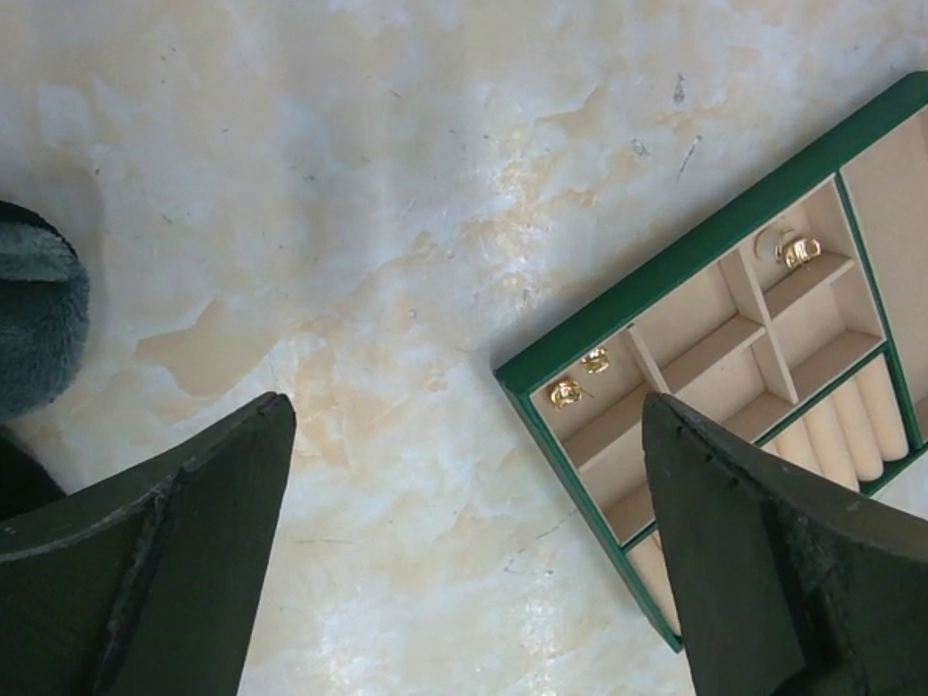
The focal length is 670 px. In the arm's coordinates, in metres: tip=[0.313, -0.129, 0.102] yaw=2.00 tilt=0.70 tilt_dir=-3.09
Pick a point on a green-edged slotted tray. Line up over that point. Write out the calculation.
Green-edged slotted tray: at (745, 219)
Spot straight below the gripper: (389, 322)
Error right in the image ≈ 0.133 m
Error up in the image ≈ 0.034 m
Image right, in the arm's axes = (cos(yaw), sin(yaw)) = (cos(2.00), sin(2.00)) = (-0.416, 0.909)
Image up, in the arm's axes = (-sin(yaw), cos(yaw)) = (-0.909, -0.416)
Move = error right × image right + error up × image up = 0.133 × (-0.416, 0.909) + 0.034 × (-0.909, -0.416) = (-0.086, 0.107) m
Target = tip + move = (0.313, -0.129) + (-0.086, 0.107) = (0.227, -0.022) m
Distance to move = √((-0.086)² + 0.107²) = 0.137 m
Lined up before the move (within 0.02 m)? 0.137 ≥ 0.02, so no
